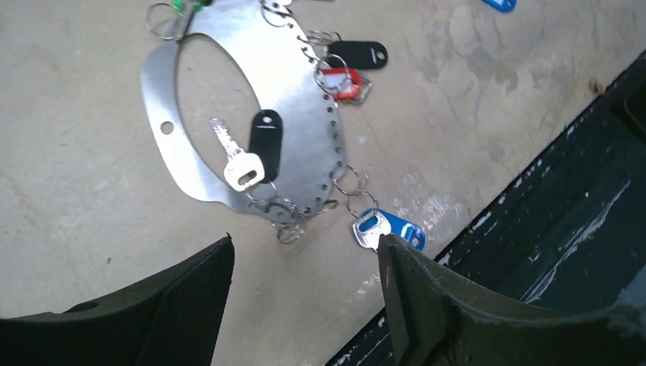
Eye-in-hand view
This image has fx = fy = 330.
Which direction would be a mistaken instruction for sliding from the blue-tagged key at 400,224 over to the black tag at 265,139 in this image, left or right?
right
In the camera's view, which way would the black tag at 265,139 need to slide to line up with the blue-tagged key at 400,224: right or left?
right
